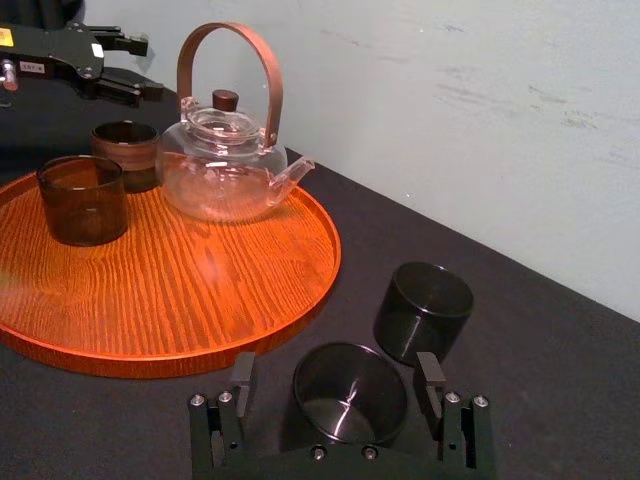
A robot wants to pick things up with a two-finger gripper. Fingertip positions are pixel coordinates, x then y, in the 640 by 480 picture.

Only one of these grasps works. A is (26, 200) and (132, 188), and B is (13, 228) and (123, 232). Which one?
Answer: A

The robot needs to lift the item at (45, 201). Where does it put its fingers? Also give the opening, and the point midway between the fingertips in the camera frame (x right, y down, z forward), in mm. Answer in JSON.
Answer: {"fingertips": [[28, 204], [137, 197]], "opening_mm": 86, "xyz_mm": [-216, -41, 357]}

